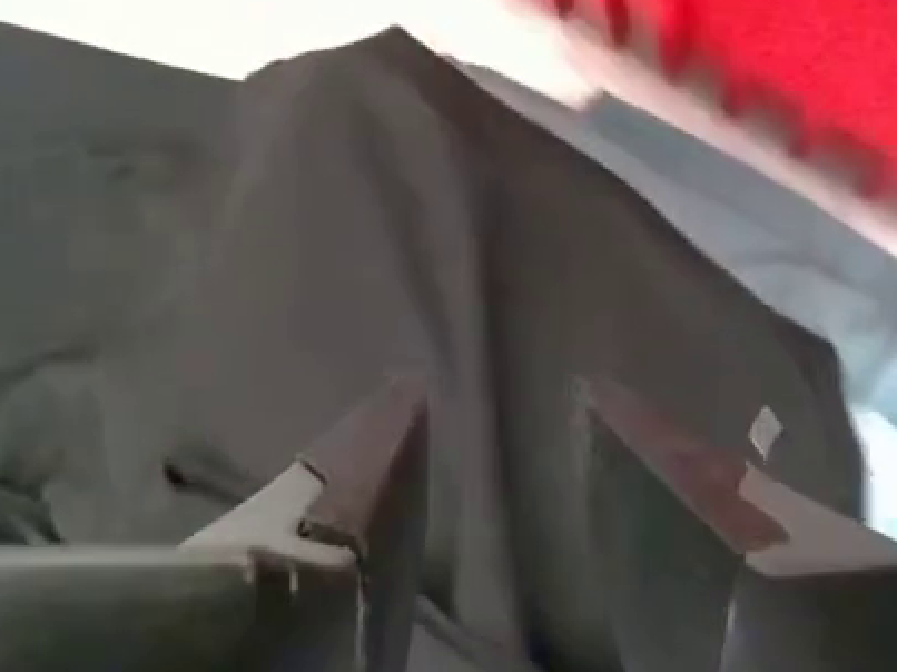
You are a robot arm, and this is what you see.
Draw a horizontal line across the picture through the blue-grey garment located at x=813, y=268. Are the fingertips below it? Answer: Yes.
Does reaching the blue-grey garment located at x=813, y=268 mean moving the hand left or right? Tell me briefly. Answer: right
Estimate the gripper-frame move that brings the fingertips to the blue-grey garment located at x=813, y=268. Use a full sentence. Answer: Go 5.9 inches to the right, 1.8 inches down and 7.6 inches forward.
